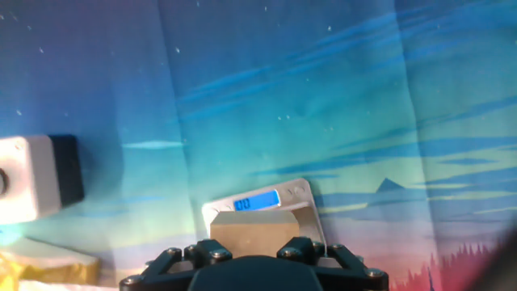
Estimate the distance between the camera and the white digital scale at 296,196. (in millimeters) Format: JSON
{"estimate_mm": 354}

